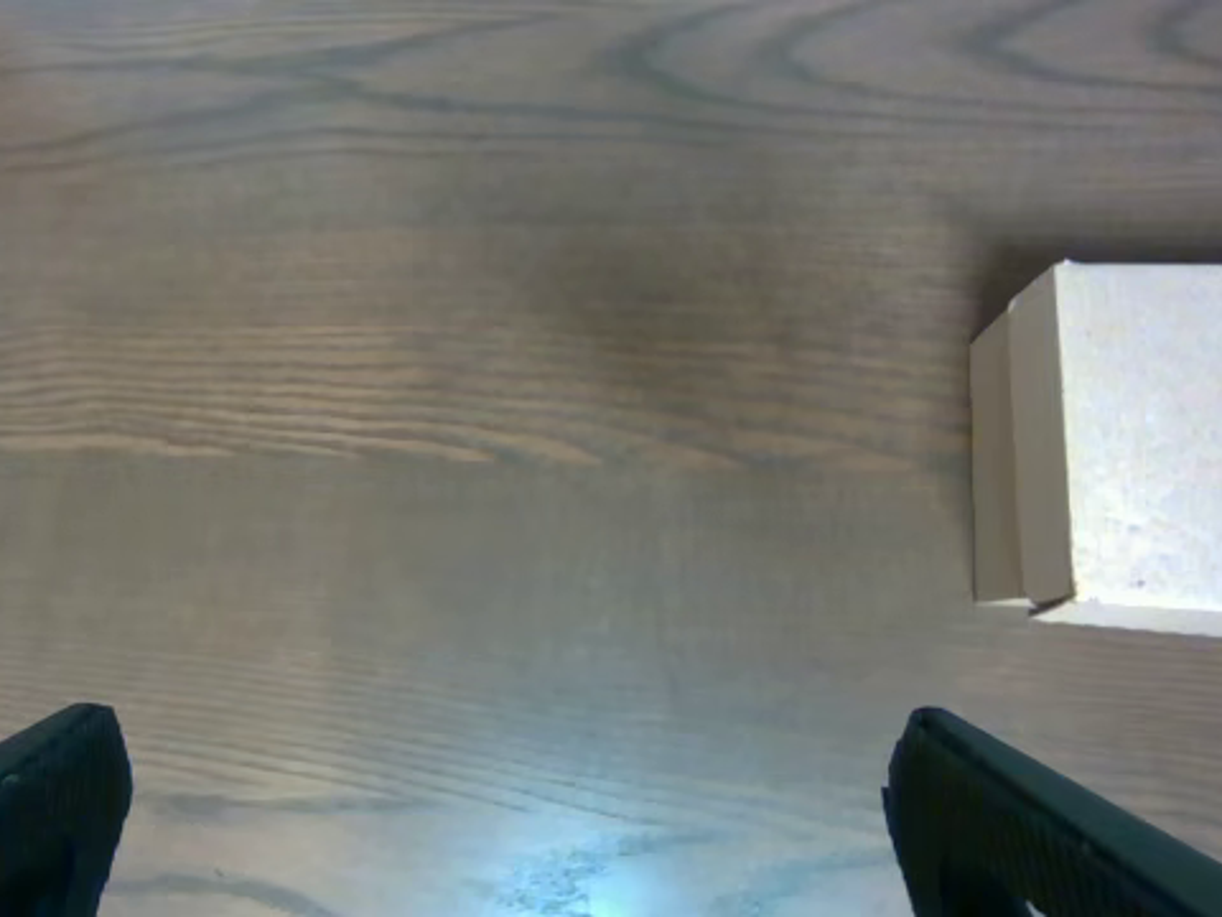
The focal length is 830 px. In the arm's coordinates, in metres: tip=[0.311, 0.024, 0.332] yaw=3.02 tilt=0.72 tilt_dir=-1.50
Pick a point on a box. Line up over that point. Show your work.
Box: pixel (1141, 357)
Going straight down, the gripper lands at: (606, 688)
Error right in the picture ≈ 0.214 m
Error up in the picture ≈ 0.127 m
Picture right, in the arm's axes = (cos(yaw), sin(yaw)) = (cos(3.02), sin(3.02)) = (-0.993, 0.121)
Picture up, in the arm's axes = (-sin(yaw), cos(yaw)) = (-0.121, -0.993)
Move = error right × picture right + error up × picture up = 0.214 × (-0.993, 0.121) + 0.127 × (-0.121, -0.993) = (-0.228, -0.100) m
Goal = tip + move = (0.311, 0.024) + (-0.228, -0.100) = (0.083, -0.076) m
Distance to move = √((-0.228)² + (-0.100)²) = 0.249 m
Lined up to begin with (within 0.02 m)? 0.249 ≥ 0.02, so no
